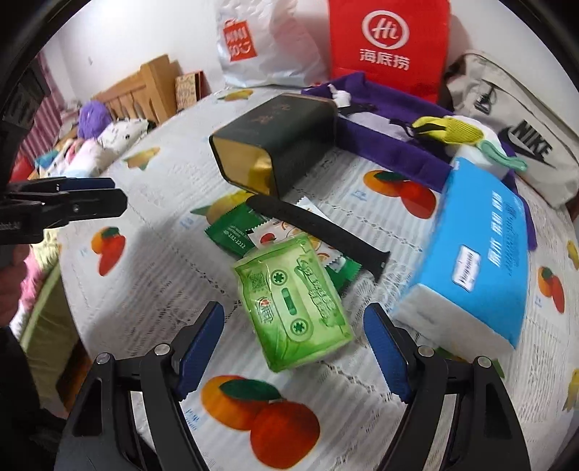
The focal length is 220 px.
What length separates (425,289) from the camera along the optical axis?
0.099 metres

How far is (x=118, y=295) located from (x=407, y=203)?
30.0cm

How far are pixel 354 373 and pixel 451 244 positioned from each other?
0.330ft

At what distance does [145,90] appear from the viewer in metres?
0.658

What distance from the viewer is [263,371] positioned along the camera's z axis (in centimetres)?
12.9

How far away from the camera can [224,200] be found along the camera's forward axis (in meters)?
0.216

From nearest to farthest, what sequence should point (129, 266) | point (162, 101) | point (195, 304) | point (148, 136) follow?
1. point (195, 304)
2. point (129, 266)
3. point (148, 136)
4. point (162, 101)

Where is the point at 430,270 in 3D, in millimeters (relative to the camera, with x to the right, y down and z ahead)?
(73, 13, 104)

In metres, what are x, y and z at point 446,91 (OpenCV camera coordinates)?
(0.297, -0.302, 0.278)

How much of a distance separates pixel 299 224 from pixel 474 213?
13.7cm

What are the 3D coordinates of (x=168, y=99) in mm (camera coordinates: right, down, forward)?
(-527, -617, 671)

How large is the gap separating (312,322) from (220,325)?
5.0cm

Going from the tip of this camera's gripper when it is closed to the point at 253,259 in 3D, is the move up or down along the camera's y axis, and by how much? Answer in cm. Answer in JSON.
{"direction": "up", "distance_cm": 2.8}

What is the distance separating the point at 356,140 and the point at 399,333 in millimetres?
217

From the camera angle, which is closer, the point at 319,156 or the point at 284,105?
the point at 284,105

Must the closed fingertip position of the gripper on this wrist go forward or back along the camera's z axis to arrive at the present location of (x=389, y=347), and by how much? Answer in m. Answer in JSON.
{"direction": "back", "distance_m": 0.050}

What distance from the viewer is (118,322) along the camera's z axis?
0.485ft

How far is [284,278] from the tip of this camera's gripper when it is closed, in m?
0.019

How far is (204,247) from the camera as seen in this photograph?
185 millimetres

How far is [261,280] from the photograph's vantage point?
13.1cm

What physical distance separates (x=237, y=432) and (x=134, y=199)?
285mm

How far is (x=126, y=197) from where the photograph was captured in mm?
115

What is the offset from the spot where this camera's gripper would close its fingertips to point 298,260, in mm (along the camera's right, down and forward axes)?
(2, -28, 6)

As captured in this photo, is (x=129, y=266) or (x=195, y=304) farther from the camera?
(x=129, y=266)

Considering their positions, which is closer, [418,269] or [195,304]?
[418,269]

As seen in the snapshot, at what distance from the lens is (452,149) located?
0.205 meters

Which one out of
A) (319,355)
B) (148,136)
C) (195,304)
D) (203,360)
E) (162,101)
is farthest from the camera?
(162,101)
